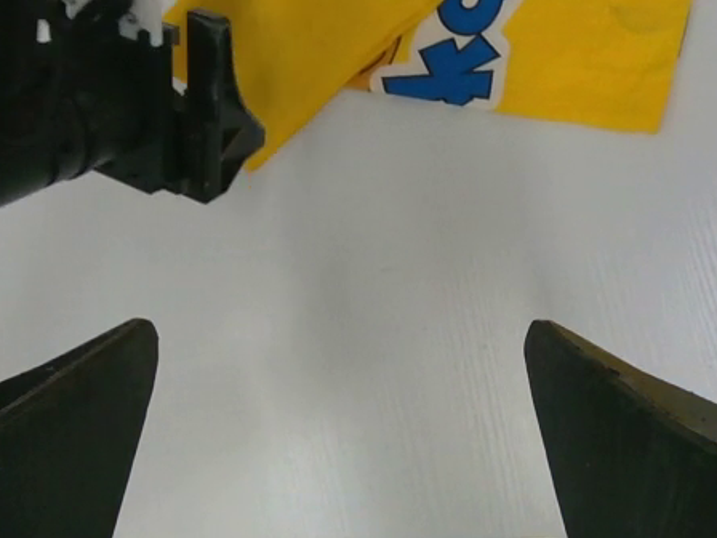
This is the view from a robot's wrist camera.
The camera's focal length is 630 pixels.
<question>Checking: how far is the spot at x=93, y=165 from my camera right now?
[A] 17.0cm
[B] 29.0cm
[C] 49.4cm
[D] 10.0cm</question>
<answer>[B] 29.0cm</answer>
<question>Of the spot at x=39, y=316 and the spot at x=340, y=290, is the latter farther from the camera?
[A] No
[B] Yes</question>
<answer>[A] No</answer>
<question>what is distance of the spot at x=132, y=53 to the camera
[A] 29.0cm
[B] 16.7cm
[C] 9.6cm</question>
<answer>[A] 29.0cm</answer>
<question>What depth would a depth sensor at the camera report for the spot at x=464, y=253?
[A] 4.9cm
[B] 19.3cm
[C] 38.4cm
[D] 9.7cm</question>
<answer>[C] 38.4cm</answer>
